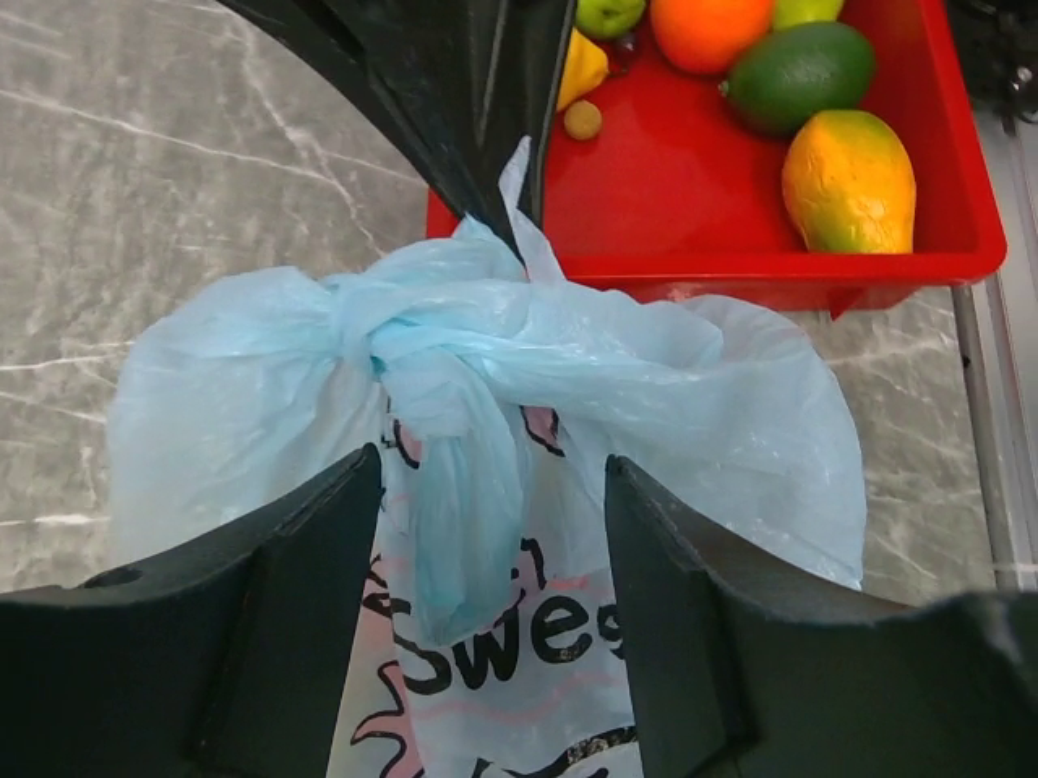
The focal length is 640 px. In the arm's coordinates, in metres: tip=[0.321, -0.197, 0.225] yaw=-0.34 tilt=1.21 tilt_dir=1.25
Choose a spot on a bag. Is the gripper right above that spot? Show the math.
Bag: pixel (495, 381)
Going straight down, the gripper lands at: (496, 479)
Offset right in the picture ≈ 0.001 m
Offset up in the picture ≈ 0.022 m
Picture right, in the arm's axes = (cos(yaw), sin(yaw)) = (cos(-0.34), sin(-0.34)) = (0.943, -0.333)
Picture up, in the arm's axes = (-sin(yaw), cos(yaw)) = (0.333, 0.943)
Move = offset right * picture right + offset up * picture up = 0.001 * (0.943, -0.333) + 0.022 * (0.333, 0.943) = (0.008, 0.020) m
Goal = tip + move = (0.321, -0.197) + (0.008, 0.020) = (0.329, -0.177) m
Length of the move = sqrt(0.008^2 + 0.020^2) = 0.022 m
Lined up (within 0.02 m)? 0.022 >= 0.02, so no
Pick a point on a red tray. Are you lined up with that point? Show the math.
Red tray: pixel (665, 209)
Going straight down, the gripper lands at: (496, 479)
Offset right in the picture ≈ 0.089 m
Offset up in the picture ≈ 0.214 m
Picture right, in the arm's axes = (cos(yaw), sin(yaw)) = (cos(-0.34), sin(-0.34)) = (0.943, -0.333)
Picture up, in the arm's axes = (-sin(yaw), cos(yaw)) = (0.333, 0.943)
Move = offset right * picture right + offset up * picture up = 0.089 * (0.943, -0.333) + 0.214 * (0.333, 0.943) = (0.155, 0.172) m
Goal = tip + move = (0.321, -0.197) + (0.155, 0.172) = (0.476, -0.025) m
Length of the move = sqrt(0.155^2 + 0.172^2) = 0.232 m
Lined up (within 0.02 m)? 0.232 >= 0.02, so no
